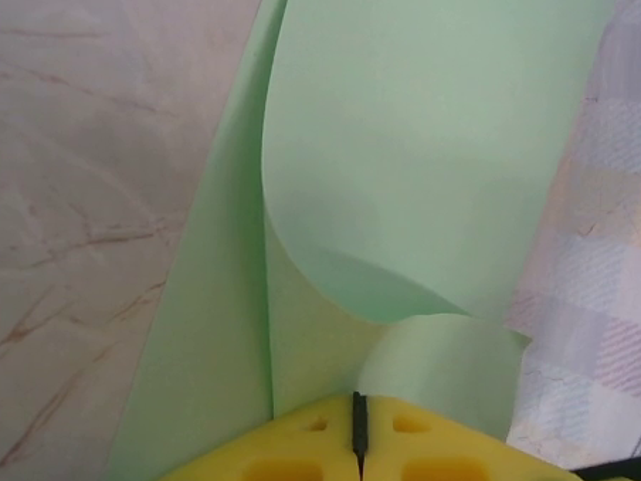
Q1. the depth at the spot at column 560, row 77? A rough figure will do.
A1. 14cm

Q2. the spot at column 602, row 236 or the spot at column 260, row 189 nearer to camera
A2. The spot at column 260, row 189

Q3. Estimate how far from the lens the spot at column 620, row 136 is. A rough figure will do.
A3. 21cm

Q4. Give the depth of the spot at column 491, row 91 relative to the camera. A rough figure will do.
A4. 11cm

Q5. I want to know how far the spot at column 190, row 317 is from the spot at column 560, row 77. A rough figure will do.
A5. 11cm

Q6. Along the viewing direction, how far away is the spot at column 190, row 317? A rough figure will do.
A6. 7cm

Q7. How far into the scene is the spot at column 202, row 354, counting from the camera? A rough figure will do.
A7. 7cm

